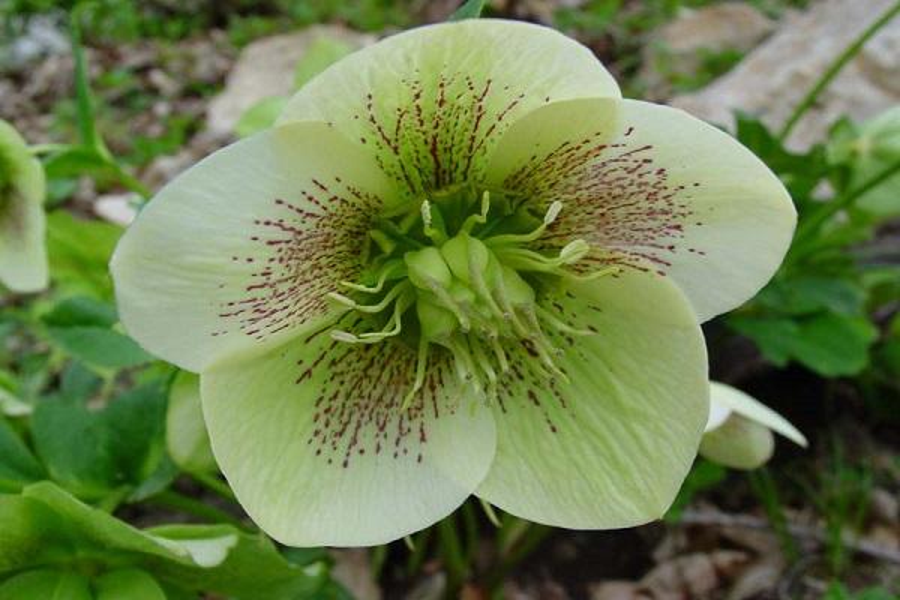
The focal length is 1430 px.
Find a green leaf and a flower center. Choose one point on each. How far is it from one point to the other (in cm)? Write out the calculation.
Green leaf: at (813, 341), depth ≈ 20.4 cm
Flower center: at (464, 285), depth ≈ 13.8 cm
Gap across the image ≈ 5.1 cm
Depth gap = 20.4 - 13.8 = 6.6 cm
Distance = √(gap across the image² + depth gap²) = √(5.1² + 6.6²) = 8.3 cm
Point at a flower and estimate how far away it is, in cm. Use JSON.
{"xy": [455, 290], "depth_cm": 13.7}
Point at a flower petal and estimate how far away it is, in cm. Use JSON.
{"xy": [446, 95], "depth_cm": 13.0}
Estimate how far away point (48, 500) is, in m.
0.14
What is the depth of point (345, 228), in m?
0.14
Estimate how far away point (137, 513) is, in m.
0.21
